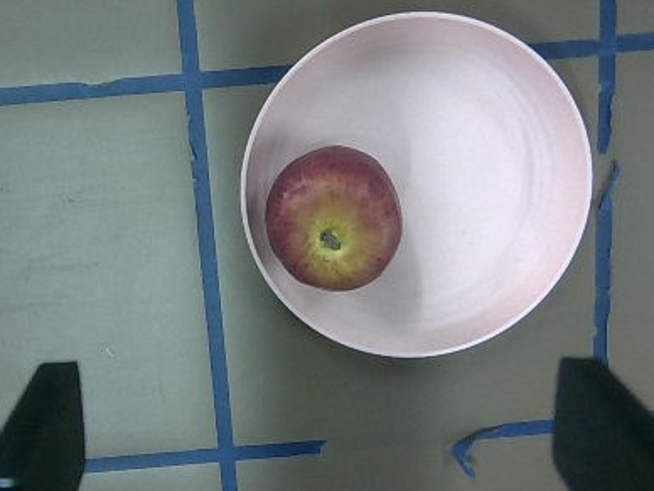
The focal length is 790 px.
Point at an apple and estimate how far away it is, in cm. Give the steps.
Position in the image: (332, 218)
Edge pixels: (302, 157), (365, 283)
Apparent size = √((365 − 302)² + (283 − 157)²) = 141 px
Actual size ≈ 7.3 cm
Distance from the camera = focal length × actual size ÷ apparent size = 790 × 7.3 ÷ 141 = 40.9 cm
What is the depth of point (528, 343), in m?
0.49
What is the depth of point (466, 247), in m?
0.47
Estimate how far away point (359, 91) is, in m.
0.45
